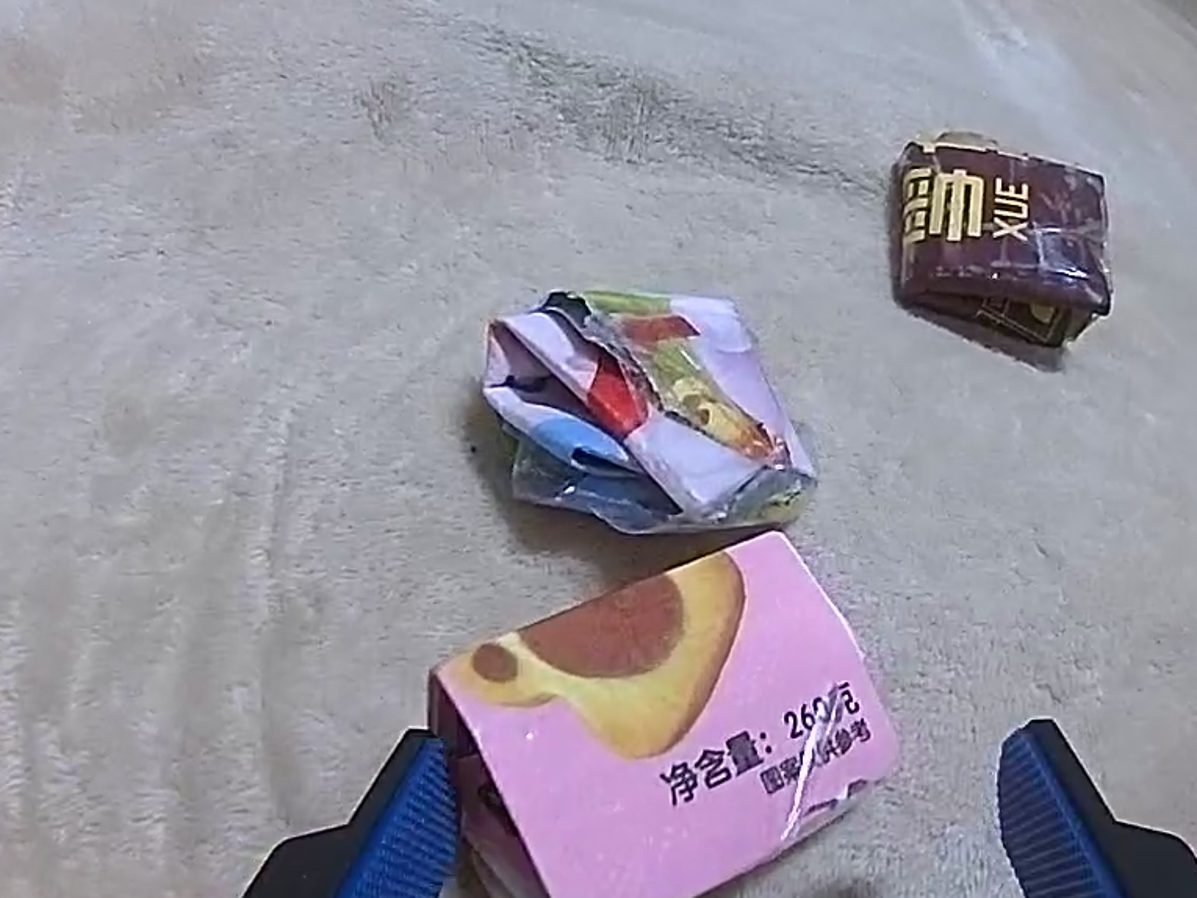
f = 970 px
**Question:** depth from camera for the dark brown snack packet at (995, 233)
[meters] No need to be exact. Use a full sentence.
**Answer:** The dark brown snack packet at (995, 233) lies at roughly 0.24 m from the camera.

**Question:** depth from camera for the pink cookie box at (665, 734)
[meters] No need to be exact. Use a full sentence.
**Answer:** The pink cookie box at (665, 734) lies at roughly 0.12 m from the camera.

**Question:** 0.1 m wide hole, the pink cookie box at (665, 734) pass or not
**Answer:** Yes.

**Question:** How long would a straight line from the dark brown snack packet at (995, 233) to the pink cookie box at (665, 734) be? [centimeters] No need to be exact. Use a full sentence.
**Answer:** Measured point to point, the dark brown snack packet at (995, 233) and the pink cookie box at (665, 734) are 17 cm apart.

